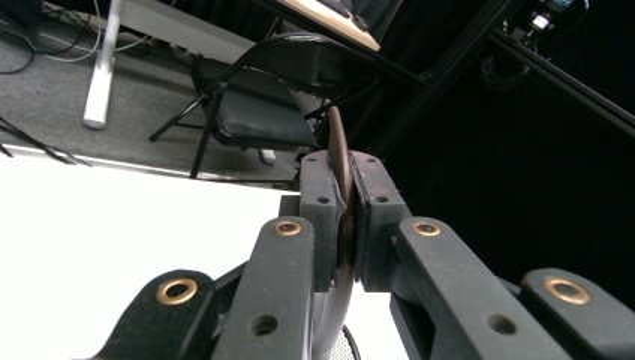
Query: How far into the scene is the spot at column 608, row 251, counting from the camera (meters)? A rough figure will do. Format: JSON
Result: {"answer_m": 0.87}
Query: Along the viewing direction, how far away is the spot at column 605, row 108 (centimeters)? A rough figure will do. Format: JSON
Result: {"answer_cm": 88}
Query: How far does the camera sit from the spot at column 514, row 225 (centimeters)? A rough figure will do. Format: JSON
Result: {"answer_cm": 105}
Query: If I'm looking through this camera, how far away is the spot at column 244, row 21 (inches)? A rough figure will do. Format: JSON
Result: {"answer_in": 62}
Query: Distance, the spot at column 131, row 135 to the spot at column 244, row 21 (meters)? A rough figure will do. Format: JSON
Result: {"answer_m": 0.77}
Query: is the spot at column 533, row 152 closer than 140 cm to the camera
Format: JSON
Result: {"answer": true}
